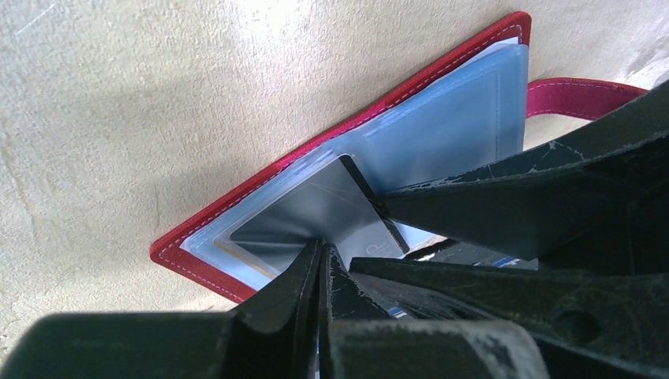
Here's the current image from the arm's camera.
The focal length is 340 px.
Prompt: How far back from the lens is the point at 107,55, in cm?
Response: Approx. 7.8 centimetres

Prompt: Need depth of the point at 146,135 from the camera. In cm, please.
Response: Approx. 9.5 centimetres

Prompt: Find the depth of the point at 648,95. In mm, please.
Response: Approx. 98 millimetres

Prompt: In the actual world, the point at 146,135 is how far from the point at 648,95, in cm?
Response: Approx. 14.5 centimetres

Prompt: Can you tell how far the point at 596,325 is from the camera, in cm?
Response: Approx. 7.5 centimetres

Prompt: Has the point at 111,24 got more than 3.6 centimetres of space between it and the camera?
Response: Yes

